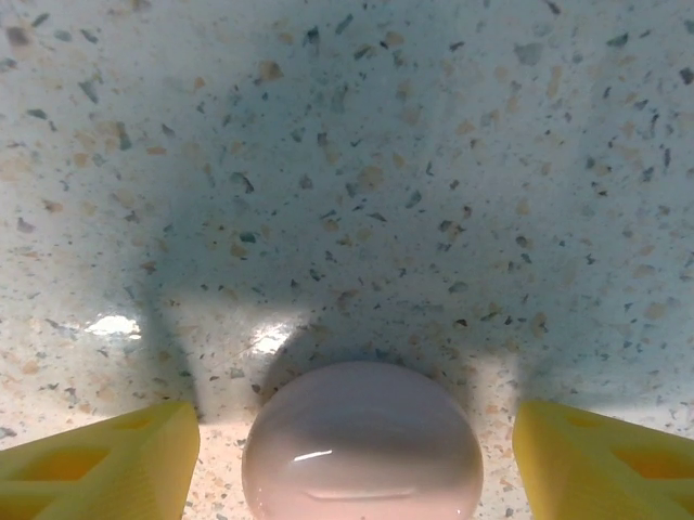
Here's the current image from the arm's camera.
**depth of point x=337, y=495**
roughly 0.077 m

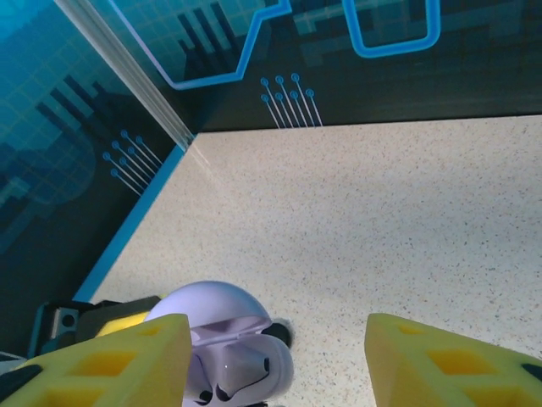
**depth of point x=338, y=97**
roughly 0.655 m

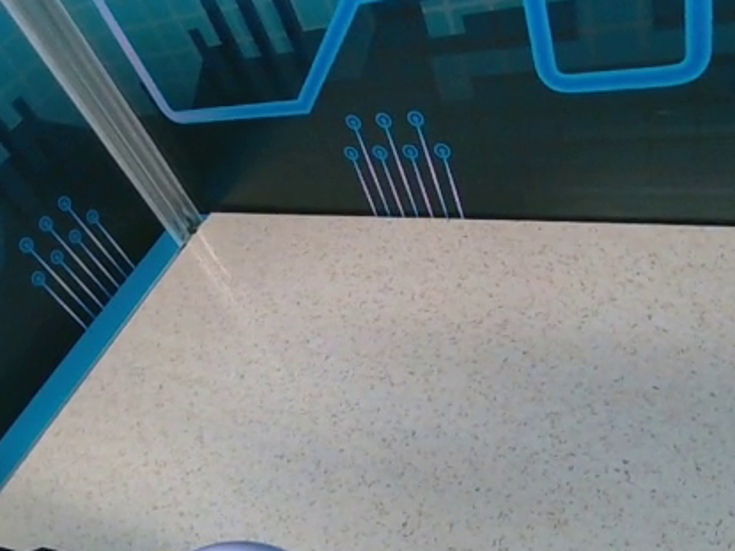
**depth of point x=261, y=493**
roughly 0.597 m

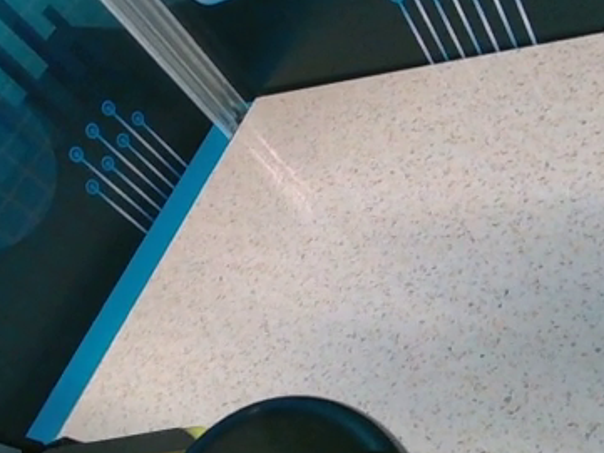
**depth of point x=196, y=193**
roughly 0.843 m

